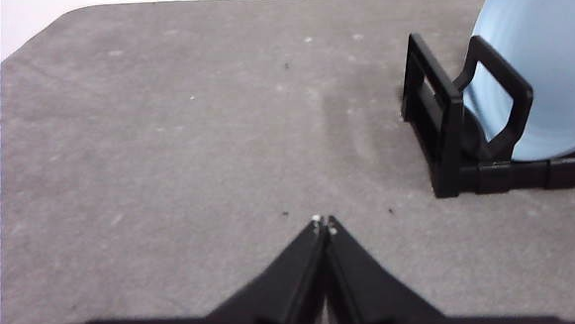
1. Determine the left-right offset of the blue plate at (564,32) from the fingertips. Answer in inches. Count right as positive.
7.2
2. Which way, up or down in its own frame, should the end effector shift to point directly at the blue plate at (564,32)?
up
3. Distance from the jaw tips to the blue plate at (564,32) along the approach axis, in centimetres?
23.6
